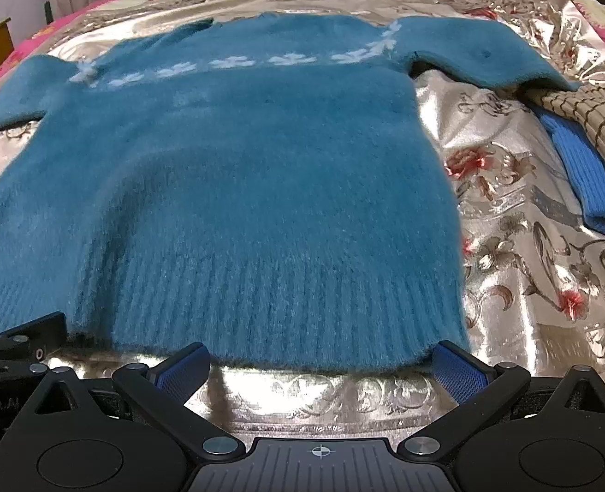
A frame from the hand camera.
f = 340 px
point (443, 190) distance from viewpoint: 8.3 inches.
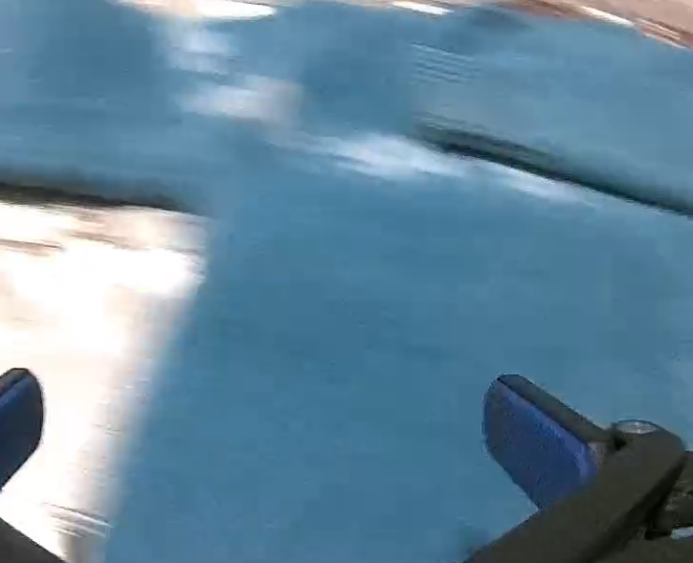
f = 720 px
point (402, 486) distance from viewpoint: 7.7 inches.
